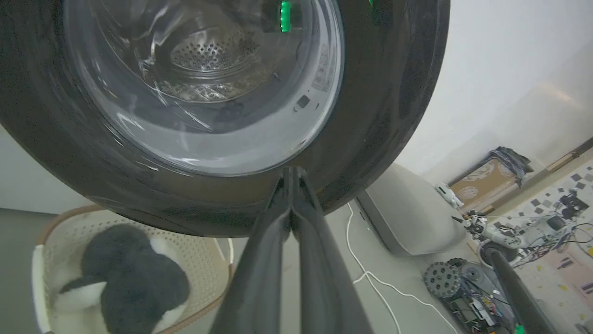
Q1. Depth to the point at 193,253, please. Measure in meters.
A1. approximately 0.535 m

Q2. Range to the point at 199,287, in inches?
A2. approximately 19.7 in

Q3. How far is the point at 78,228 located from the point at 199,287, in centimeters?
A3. approximately 26.3 cm

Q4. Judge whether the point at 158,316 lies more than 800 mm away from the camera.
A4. no

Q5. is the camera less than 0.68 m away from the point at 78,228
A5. yes

